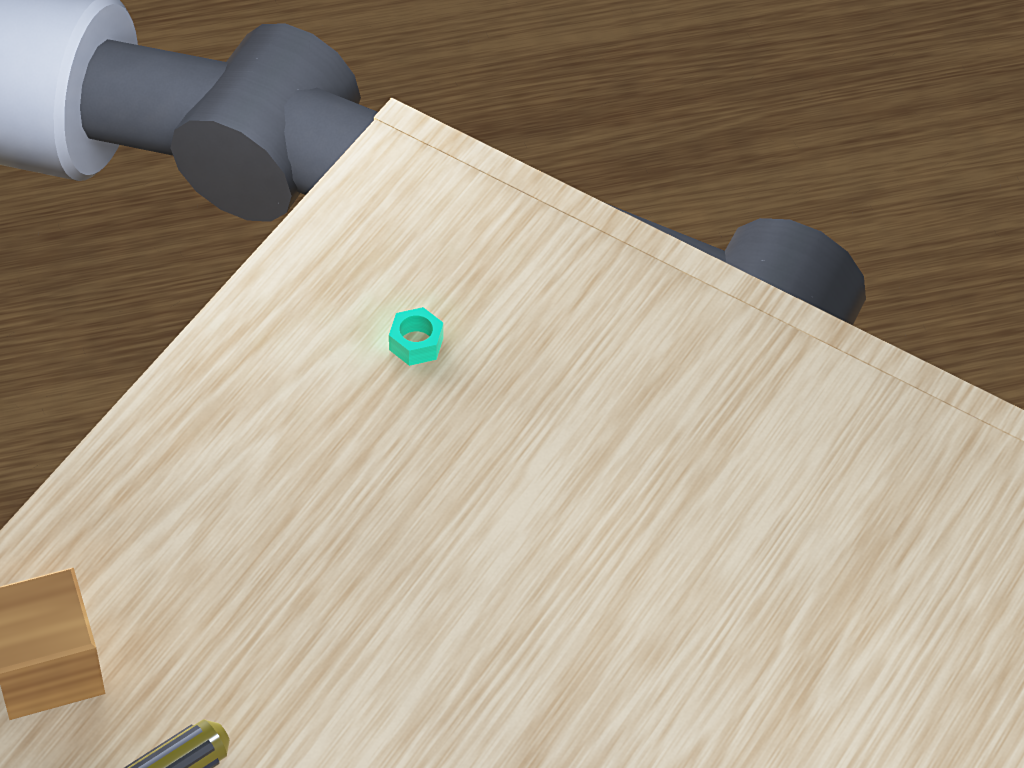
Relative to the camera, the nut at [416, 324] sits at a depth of 0.67 m.
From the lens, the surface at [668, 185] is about 2.73 m away.
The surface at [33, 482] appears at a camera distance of 2.48 m.
